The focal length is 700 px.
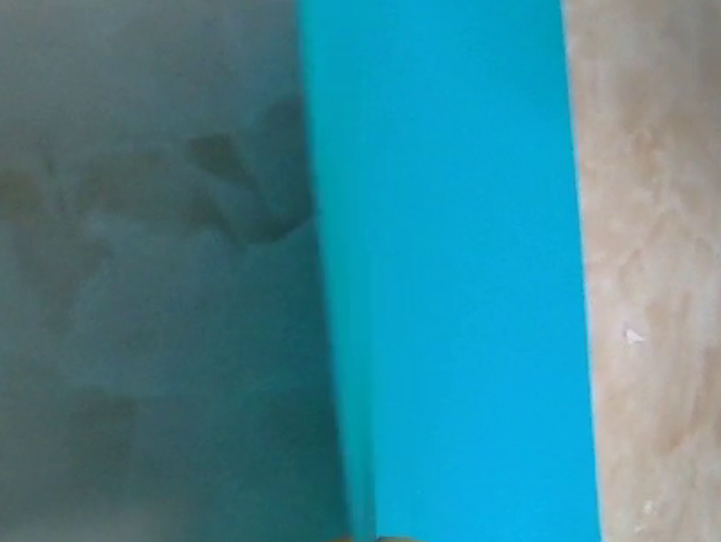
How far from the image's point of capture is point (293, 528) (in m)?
0.140

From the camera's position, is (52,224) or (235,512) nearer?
(52,224)

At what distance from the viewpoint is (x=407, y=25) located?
156 millimetres

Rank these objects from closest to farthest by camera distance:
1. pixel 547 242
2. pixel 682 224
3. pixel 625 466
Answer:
1. pixel 547 242
2. pixel 625 466
3. pixel 682 224

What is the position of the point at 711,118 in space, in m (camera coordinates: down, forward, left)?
(-0.063, 0.288, -0.144)

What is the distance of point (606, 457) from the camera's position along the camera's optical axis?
0.238 meters

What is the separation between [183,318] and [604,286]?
0.510 ft

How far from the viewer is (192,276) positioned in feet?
0.402

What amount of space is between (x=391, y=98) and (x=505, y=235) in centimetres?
5.3

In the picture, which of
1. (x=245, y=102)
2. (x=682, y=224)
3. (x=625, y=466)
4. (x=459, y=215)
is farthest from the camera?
(x=682, y=224)

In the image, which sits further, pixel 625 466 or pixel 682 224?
pixel 682 224

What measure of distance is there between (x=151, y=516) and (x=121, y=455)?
1.3cm

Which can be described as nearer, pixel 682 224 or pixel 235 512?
pixel 235 512

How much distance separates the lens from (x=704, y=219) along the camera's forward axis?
0.947ft

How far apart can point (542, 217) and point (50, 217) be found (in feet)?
0.443

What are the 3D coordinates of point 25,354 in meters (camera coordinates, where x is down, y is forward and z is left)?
(0.012, 0.103, 0.050)

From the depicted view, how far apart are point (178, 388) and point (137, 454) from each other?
13 mm

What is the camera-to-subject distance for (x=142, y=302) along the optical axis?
0.381ft

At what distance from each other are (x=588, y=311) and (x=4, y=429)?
0.175m

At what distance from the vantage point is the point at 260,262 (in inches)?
5.21

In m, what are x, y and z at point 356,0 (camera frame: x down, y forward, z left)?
(-0.054, 0.145, 0.001)

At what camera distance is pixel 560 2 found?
0.202 m

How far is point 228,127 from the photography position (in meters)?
0.127
